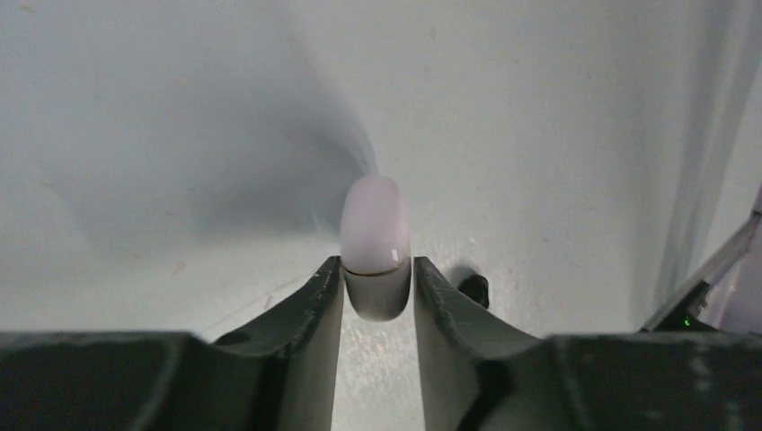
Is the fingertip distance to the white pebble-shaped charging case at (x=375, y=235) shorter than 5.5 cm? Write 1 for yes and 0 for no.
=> 1
